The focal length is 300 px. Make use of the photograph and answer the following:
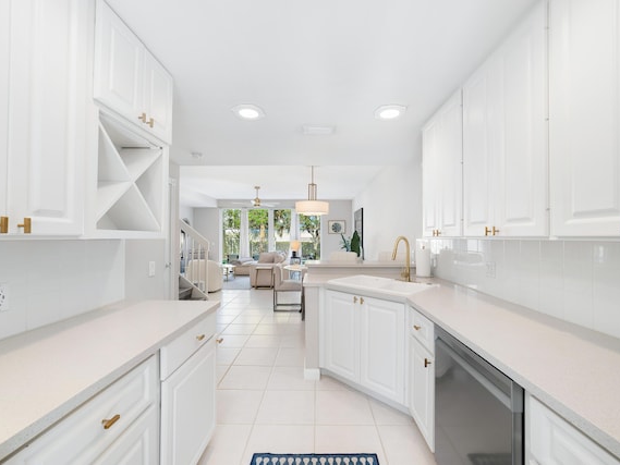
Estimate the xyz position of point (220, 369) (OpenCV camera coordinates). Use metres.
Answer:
(-0.86, 1.33, 2.94)

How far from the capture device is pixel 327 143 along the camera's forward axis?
10.5 feet

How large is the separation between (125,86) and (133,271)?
1.93 m

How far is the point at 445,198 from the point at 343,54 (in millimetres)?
1213

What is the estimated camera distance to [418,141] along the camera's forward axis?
3.09 metres

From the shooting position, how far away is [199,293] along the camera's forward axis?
5.28m

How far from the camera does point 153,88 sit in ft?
5.64

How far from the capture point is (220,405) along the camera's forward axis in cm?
231

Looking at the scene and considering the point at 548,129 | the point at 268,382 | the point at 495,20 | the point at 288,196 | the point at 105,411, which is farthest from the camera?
the point at 288,196

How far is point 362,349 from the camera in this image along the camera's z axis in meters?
2.37

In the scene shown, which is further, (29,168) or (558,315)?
(558,315)

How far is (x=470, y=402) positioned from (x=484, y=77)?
167 cm

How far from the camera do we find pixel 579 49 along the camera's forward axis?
1023 mm

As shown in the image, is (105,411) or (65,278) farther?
(65,278)

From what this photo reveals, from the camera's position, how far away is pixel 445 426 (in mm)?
1473

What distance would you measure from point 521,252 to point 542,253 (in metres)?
0.16

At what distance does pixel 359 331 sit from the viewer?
2.39 m

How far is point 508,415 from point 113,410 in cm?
131

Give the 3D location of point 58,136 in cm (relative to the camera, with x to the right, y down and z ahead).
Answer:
(-92, -35, 114)

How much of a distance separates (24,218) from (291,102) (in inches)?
69.6

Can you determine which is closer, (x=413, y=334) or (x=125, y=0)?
(x=125, y=0)

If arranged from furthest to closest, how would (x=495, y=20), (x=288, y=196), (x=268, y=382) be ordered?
(x=288, y=196) > (x=268, y=382) > (x=495, y=20)

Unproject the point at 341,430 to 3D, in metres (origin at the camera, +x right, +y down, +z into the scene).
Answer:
(0.22, 1.33, 2.00)
